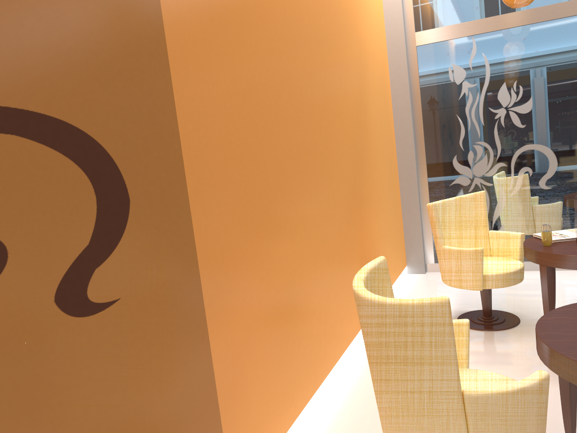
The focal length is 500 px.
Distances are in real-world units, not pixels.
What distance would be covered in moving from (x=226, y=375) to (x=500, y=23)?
4.58 metres

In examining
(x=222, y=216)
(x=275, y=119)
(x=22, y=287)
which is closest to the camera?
(x=22, y=287)

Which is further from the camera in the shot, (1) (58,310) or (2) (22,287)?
(1) (58,310)

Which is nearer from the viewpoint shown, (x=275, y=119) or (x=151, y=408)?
(x=151, y=408)

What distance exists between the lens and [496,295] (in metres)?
4.64

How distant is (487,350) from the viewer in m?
3.50

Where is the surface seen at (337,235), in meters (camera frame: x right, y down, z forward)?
(0.34, 0.13, 3.53)

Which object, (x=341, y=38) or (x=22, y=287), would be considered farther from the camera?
(x=341, y=38)

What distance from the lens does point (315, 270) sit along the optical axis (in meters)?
3.11

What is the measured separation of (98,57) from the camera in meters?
1.54

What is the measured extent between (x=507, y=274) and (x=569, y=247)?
19.6 inches

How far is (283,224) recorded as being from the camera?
2.72m

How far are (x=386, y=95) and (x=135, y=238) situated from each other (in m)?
4.14

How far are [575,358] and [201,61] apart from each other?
183 centimetres

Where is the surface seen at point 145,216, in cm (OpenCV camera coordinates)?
(-49, 0, 170)

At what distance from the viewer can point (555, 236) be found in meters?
3.63

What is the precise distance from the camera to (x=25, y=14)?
1313 millimetres

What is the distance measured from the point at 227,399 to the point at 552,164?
435 cm

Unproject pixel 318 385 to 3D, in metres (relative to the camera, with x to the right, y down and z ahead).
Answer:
(0.18, 1.03, 3.04)

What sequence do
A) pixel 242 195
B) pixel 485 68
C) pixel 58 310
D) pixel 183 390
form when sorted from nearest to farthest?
pixel 58 310 < pixel 183 390 < pixel 242 195 < pixel 485 68

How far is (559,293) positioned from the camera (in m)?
4.49

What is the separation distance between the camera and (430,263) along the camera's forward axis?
5689 millimetres

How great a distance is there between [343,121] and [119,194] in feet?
8.25
